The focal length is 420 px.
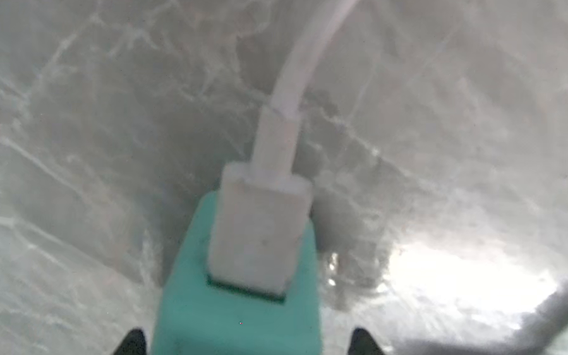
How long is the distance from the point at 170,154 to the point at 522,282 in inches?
3.37

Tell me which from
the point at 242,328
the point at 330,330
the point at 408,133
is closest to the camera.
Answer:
the point at 242,328

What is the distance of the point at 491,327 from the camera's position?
11.1 cm

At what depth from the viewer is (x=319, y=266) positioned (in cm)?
10.8

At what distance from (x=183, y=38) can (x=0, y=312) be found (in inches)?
3.71

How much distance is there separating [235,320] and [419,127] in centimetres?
5.2

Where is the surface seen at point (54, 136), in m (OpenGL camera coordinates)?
(-0.055, 0.009, -0.098)

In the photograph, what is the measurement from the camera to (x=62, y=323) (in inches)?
4.80

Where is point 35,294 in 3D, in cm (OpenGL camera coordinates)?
(-6.9, -3.0, -11.8)

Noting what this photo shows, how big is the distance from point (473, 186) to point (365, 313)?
0.130ft

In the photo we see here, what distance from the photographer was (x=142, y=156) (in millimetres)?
98

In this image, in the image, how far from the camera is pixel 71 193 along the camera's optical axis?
0.104 m

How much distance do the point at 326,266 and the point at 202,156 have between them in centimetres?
3.9

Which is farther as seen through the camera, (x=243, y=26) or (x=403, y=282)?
(x=403, y=282)

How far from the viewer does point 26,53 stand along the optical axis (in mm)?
89

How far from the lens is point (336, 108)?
91mm

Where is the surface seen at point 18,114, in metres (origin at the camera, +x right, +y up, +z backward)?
(-0.064, 0.014, -0.096)

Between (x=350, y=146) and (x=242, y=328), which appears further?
(x=350, y=146)

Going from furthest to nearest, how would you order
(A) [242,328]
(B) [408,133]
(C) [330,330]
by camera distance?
(C) [330,330]
(B) [408,133]
(A) [242,328]

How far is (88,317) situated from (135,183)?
1.69 inches

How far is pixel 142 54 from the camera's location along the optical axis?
0.289 feet

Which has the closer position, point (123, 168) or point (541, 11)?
point (541, 11)

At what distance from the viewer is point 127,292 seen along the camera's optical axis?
11.5 cm
